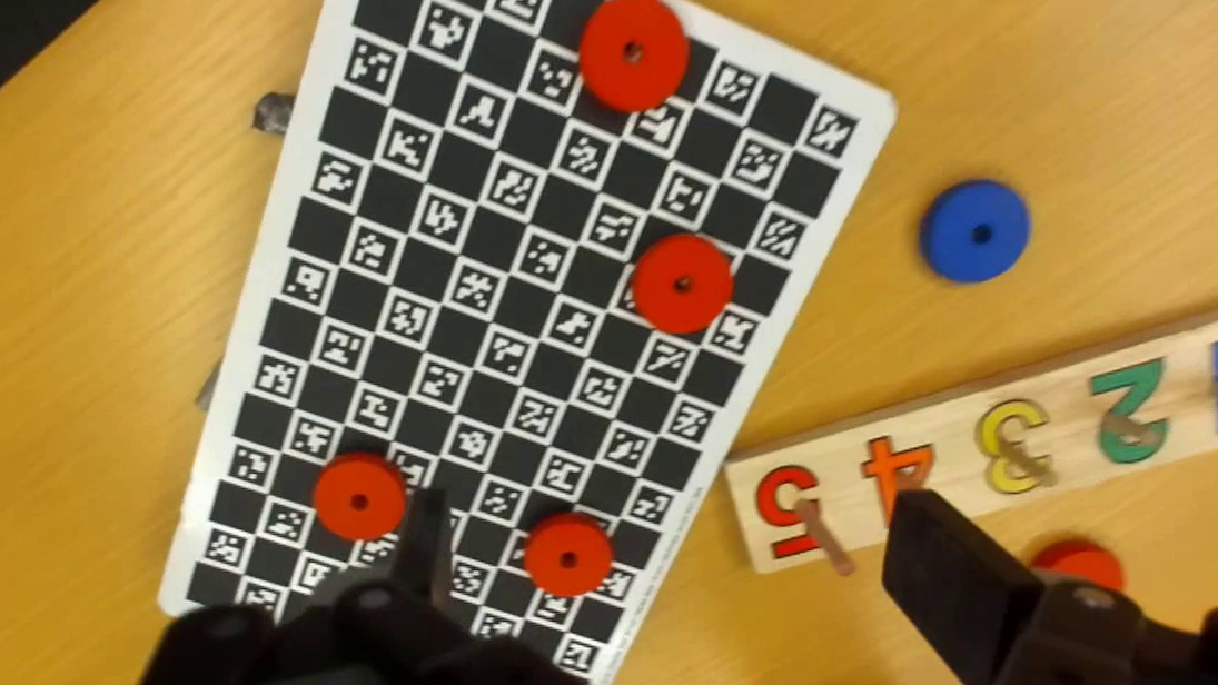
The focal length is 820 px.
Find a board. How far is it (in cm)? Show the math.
Position in the image: (459, 261)
Opposite edges: (251, 256), (752, 400)
Size in the image = √((752 − 251)² + (400 − 256)²) = 521 px
Actual size ≈ 20.1 cm
Distance from the camera = focal length × actual size ÷ size in the image = 820 × 20.1 ÷ 521 = 31.6 cm
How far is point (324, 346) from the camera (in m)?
0.313
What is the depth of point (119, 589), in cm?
37.2
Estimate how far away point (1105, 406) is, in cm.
31.9
